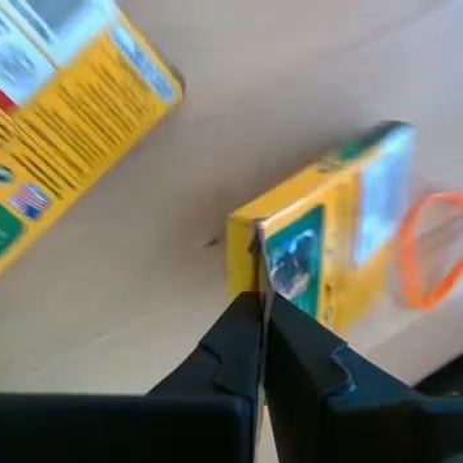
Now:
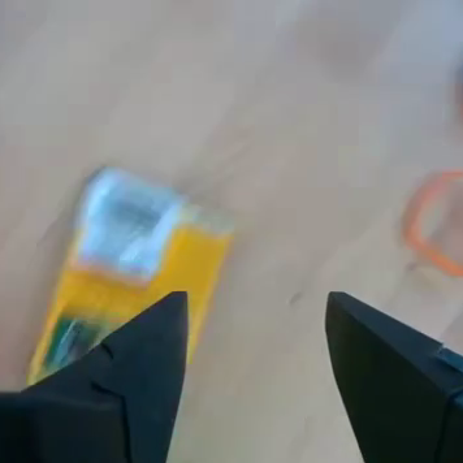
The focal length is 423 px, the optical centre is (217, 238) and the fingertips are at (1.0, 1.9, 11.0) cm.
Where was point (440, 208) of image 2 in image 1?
[427, 225]
